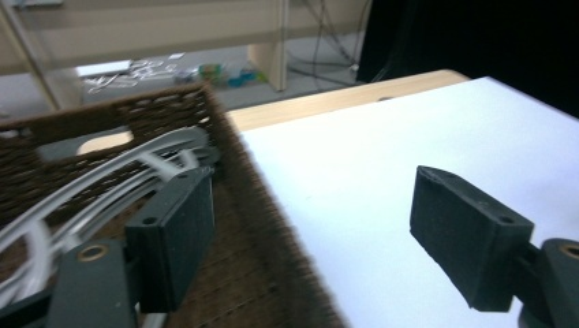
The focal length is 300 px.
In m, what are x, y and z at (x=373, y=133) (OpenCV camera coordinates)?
(0.135, -0.048, 0.467)

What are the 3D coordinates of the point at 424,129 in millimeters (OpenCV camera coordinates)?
(222, -56, 480)

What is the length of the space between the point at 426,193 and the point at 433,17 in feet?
4.851

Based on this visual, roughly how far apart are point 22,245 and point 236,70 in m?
1.924

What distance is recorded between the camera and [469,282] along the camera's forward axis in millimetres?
74

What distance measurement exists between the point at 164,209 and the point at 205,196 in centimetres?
2.2

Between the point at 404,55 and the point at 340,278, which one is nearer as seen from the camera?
the point at 340,278

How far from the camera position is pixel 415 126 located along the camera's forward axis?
486mm

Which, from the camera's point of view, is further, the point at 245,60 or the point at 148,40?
the point at 245,60

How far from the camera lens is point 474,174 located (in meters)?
0.404

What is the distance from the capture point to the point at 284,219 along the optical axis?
0.643 feet

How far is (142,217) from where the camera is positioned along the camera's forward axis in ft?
0.227

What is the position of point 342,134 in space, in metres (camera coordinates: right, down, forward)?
(0.085, -0.045, 0.461)

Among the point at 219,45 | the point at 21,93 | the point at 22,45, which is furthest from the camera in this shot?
the point at 21,93

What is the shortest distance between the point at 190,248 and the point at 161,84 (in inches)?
81.81

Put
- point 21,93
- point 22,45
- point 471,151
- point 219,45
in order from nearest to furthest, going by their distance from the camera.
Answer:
point 471,151 → point 22,45 → point 219,45 → point 21,93

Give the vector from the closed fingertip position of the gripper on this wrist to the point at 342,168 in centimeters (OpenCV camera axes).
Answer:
(6.3, 0.1, 29.0)

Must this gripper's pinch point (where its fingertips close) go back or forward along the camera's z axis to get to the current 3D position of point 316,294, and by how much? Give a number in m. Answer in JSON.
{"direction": "forward", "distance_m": 0.054}

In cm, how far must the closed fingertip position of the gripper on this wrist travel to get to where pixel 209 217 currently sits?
4.1

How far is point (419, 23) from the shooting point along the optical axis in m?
1.326

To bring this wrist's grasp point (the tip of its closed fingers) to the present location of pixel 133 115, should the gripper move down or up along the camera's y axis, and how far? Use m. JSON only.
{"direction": "up", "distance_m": 0.056}

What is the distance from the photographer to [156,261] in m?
0.067

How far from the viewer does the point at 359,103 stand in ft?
1.859

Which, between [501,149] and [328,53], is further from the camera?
[328,53]

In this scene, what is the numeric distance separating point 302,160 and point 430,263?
199 millimetres

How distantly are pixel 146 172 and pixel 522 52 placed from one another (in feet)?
4.014

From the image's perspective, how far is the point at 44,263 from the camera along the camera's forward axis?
0.636ft
